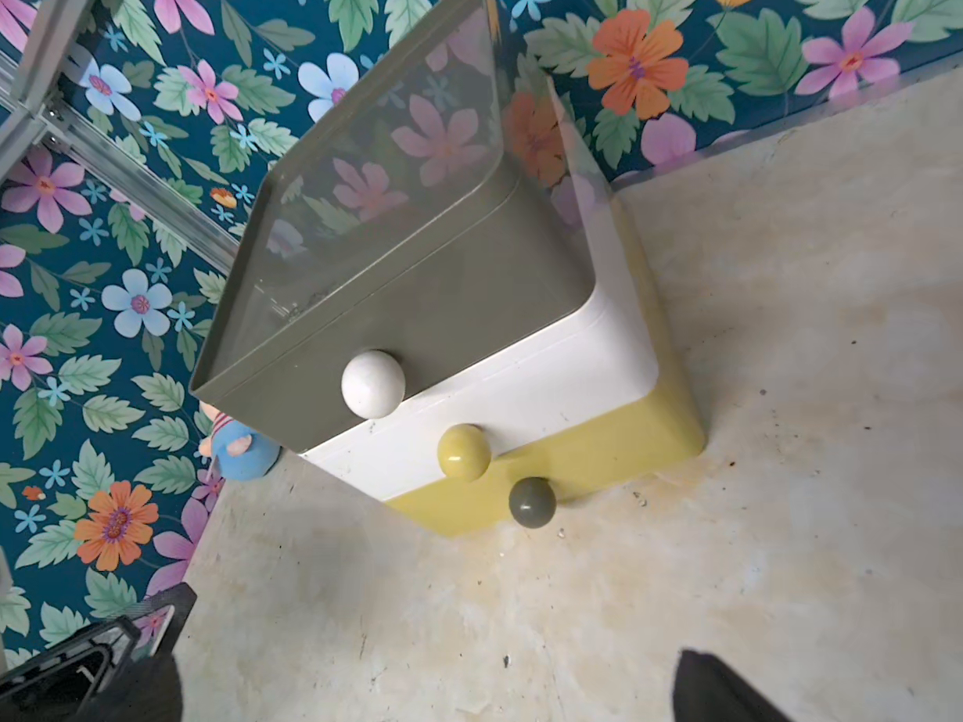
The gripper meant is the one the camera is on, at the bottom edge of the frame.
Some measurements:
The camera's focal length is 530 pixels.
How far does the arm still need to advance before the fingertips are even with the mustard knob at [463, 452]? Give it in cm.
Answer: 16.5 centimetres.
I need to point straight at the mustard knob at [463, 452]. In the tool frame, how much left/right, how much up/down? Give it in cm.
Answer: Right: 2.5 centimetres, then down: 6.2 centimetres.
